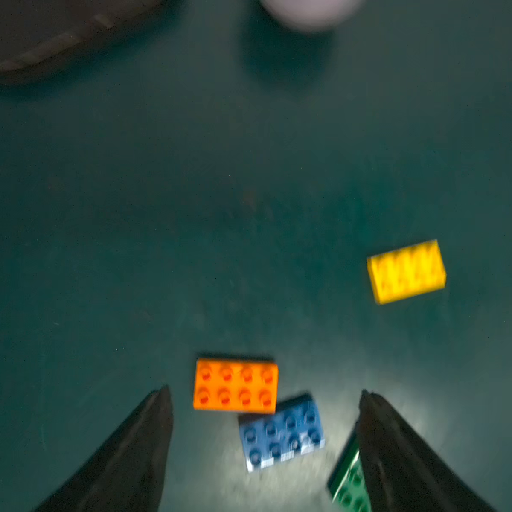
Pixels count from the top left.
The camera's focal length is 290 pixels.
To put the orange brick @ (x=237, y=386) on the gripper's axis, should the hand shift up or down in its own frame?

down

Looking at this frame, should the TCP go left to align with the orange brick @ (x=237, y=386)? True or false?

true

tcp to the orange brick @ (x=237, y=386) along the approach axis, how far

about 9.5 cm

